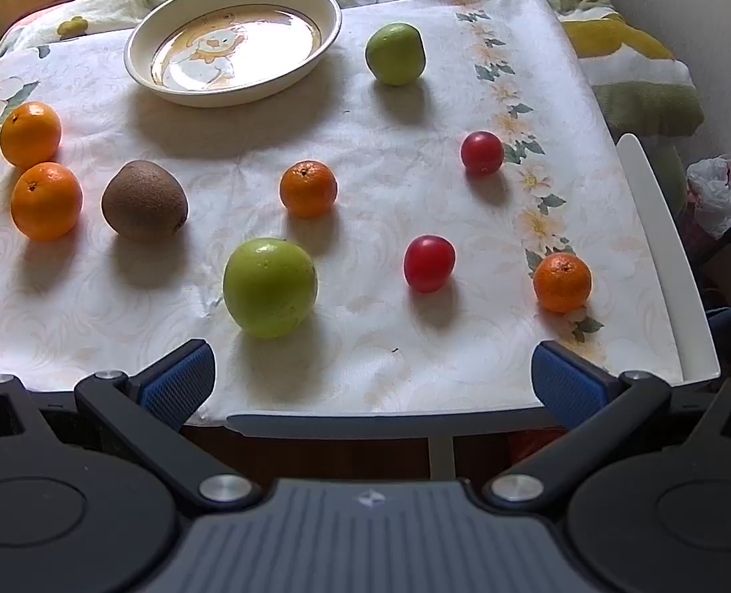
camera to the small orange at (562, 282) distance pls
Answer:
about 264 mm
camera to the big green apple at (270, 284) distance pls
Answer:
about 244 mm
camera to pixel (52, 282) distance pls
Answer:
about 288 mm
